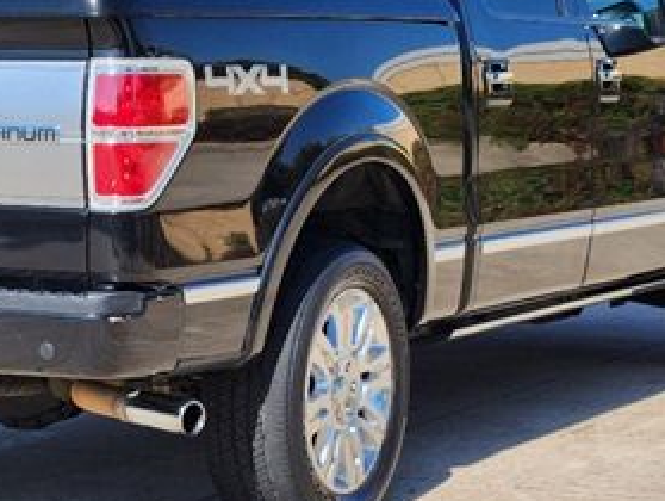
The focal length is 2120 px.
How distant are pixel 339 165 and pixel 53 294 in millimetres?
1055

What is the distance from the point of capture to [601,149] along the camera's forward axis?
7.56 meters

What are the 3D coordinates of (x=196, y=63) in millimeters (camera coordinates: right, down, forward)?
(-339, -468, 5298)

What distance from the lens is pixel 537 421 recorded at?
7.92 meters

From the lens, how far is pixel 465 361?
9.27m

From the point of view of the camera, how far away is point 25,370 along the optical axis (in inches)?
205

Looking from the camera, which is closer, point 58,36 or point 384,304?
point 58,36

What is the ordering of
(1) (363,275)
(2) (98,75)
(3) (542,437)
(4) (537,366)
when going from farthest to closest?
(4) (537,366) → (3) (542,437) → (1) (363,275) → (2) (98,75)

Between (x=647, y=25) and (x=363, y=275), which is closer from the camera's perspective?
(x=363, y=275)

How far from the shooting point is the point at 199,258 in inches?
211

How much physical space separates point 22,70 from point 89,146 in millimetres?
266

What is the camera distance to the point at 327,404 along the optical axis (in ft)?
19.7

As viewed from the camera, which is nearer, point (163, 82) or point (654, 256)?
point (163, 82)

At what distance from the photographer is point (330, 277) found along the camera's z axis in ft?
19.4

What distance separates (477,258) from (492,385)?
200cm

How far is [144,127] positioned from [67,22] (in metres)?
0.31

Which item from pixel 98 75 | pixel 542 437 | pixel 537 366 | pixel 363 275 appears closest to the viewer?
pixel 98 75

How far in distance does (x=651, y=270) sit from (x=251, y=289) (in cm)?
290

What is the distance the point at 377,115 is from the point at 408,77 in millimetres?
269

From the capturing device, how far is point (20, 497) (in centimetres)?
663

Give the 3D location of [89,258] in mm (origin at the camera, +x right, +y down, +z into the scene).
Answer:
(-592, 21, 5160)

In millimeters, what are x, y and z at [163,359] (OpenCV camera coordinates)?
(-419, 269, 5267)

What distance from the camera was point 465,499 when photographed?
659 cm
